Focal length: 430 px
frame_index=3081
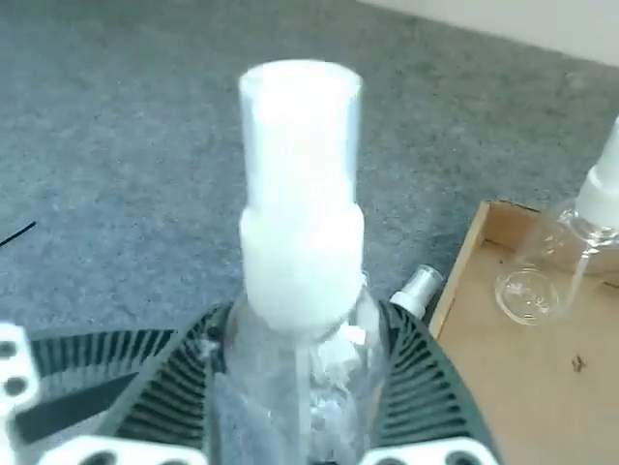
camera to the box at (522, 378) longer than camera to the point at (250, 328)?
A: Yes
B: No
A
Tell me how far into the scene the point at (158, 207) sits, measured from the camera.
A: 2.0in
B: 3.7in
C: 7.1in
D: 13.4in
D
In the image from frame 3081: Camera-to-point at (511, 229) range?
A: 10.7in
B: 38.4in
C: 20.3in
A
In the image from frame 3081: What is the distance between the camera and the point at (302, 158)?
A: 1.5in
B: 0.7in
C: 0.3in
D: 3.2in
D
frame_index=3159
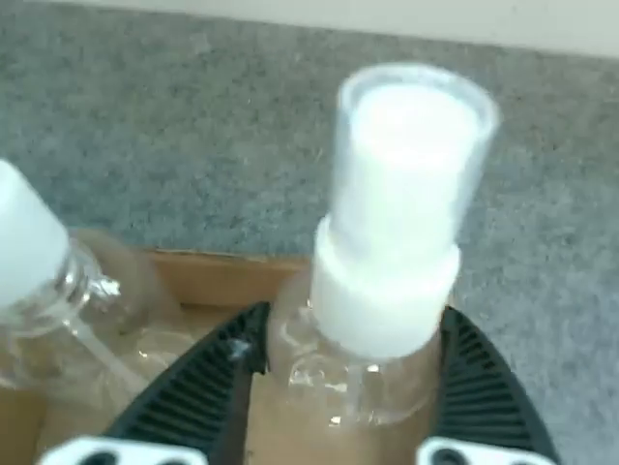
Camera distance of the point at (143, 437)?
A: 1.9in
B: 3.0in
B
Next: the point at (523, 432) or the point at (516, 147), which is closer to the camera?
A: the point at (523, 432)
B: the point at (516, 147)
A
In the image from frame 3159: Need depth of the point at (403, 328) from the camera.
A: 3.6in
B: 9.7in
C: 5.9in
A
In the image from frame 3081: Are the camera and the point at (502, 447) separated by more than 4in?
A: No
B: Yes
B
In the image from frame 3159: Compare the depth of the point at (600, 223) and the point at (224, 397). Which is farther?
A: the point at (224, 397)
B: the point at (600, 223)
B
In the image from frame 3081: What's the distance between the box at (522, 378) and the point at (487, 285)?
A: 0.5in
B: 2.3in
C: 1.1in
B
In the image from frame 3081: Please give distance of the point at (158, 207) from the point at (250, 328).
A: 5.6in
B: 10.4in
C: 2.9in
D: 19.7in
B
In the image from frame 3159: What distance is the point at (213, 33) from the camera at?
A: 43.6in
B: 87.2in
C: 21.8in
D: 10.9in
D
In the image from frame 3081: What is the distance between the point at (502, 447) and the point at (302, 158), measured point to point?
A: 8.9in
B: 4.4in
A
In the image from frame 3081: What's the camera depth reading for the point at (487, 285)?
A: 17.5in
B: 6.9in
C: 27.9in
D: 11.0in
D
